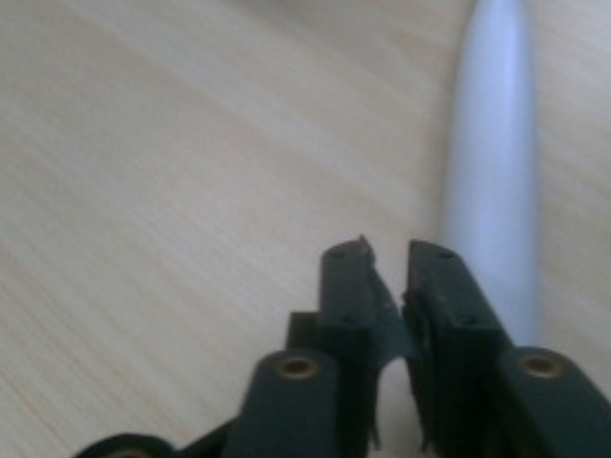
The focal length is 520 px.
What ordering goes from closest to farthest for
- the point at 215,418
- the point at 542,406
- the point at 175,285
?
1. the point at 542,406
2. the point at 215,418
3. the point at 175,285

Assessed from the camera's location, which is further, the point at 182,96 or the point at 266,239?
the point at 182,96

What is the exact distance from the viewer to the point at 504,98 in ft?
0.536

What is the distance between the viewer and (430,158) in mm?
168

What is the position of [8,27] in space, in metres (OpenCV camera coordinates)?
(-0.119, -0.081, 0.217)

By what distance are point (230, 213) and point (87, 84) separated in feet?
0.268

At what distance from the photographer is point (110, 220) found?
167 millimetres

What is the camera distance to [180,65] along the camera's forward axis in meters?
0.198

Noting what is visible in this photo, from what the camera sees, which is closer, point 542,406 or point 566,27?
point 542,406

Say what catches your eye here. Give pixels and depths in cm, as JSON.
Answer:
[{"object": "toothbrush handle", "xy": [495, 177], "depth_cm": 14.9}]

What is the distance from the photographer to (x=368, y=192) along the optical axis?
164 millimetres

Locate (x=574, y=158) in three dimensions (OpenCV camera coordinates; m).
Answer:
(0.087, -0.023, 0.163)

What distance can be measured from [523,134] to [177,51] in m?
0.130

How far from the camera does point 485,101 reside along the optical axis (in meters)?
0.164

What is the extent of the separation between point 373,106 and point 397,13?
49mm

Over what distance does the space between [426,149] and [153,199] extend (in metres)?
0.090

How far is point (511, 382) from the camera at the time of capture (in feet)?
0.210

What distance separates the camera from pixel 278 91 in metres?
0.188
